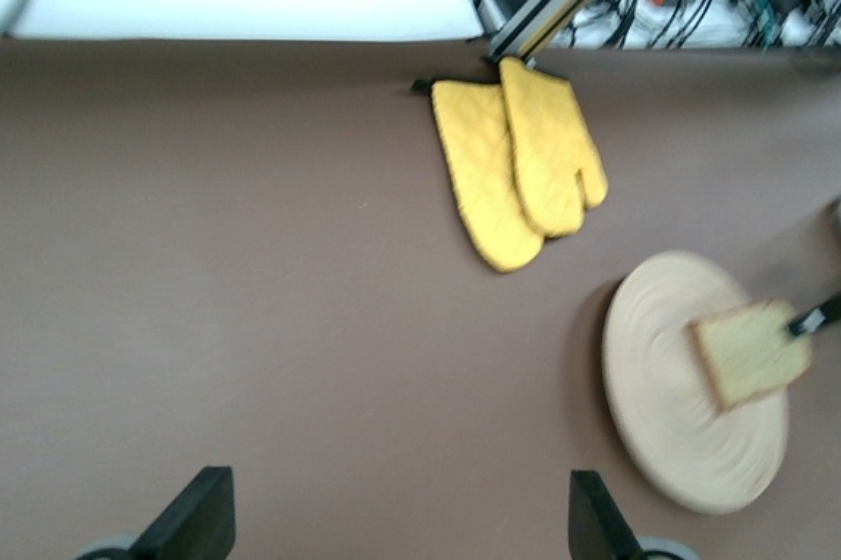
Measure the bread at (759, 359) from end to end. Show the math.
Physical span ≈ 10.6 cm
Endpoints: (739, 308), (771, 390)
Span in the image = √((771 − 739)² + (390 − 308)²) = 88 px
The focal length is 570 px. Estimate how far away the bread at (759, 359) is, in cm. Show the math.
Depth = focal length × physical span ÷ span in the image = 570 × 10.6 ÷ 88 = 68.7 cm
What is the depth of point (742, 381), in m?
0.684
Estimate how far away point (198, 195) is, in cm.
49.1
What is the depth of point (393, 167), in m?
0.595
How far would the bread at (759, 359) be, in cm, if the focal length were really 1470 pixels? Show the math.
Depth = focal length × physical span ÷ span in the image = 1470 × 10.6 ÷ 88 = 177.1 cm
